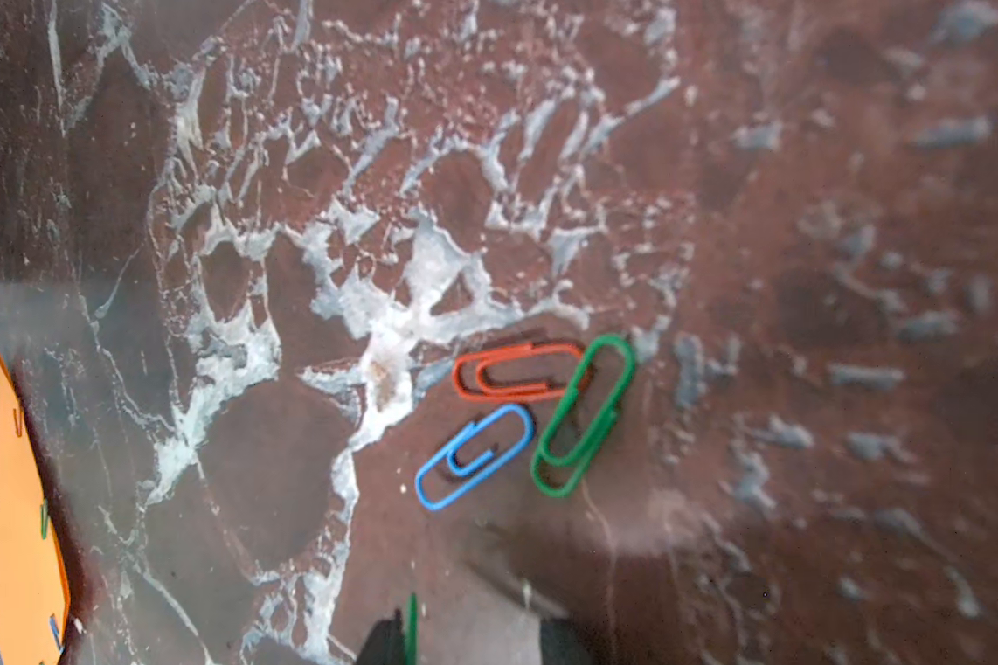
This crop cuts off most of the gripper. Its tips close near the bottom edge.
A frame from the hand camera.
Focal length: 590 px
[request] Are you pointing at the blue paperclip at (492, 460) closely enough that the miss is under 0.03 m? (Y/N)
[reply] Y
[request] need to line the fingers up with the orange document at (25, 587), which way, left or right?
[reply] left
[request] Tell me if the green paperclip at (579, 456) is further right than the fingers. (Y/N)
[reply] Y
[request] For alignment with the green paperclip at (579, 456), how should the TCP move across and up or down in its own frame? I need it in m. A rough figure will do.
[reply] 0.02 m to the right / 0.03 m up
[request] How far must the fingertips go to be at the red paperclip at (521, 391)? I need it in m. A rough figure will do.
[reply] 0.04 m
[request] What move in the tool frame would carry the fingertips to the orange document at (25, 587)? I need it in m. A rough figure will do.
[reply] 0.26 m to the left / 0.19 m down / 0.17 m forward
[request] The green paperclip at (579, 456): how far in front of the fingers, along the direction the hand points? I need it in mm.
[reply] 11 mm
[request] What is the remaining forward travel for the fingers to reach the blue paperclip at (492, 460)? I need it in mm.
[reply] 21 mm
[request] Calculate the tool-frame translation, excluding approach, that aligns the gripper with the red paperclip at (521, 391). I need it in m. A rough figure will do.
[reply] 0.01 m to the right / 0.03 m up
